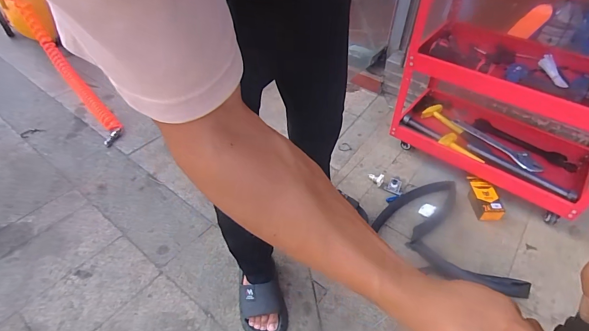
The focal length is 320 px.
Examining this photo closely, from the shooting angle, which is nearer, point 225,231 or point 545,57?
point 225,231

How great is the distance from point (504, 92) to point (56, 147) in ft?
4.874

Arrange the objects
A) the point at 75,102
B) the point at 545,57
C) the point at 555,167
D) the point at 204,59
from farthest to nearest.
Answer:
the point at 75,102 > the point at 555,167 > the point at 545,57 > the point at 204,59

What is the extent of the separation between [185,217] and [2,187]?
56.4 centimetres

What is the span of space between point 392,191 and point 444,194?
0.174m

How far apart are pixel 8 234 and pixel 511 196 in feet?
5.200

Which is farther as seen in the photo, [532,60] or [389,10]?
[389,10]

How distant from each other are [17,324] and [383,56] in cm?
155.7

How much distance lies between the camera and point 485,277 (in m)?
0.872

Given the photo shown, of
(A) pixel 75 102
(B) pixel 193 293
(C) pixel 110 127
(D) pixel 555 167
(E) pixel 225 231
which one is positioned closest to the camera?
(E) pixel 225 231

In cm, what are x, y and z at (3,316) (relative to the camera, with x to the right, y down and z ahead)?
(-70.8, 37.1, 83.1)

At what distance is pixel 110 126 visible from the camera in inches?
49.05

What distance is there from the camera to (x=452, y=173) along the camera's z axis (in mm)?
1152

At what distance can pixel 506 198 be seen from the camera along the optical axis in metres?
1.087

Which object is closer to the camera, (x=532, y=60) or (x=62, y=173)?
(x=532, y=60)

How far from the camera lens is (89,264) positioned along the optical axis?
917mm

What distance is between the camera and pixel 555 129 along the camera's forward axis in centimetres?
111.8

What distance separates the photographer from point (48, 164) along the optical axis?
1.137 metres

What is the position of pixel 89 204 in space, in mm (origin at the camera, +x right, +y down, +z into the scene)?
(-637, 122, 1048)

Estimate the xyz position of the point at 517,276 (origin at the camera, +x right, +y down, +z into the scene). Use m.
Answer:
(0.649, 0.321, 0.900)

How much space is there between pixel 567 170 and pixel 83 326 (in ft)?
5.018

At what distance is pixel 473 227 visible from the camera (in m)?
1.018

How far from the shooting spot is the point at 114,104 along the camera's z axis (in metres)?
1.309
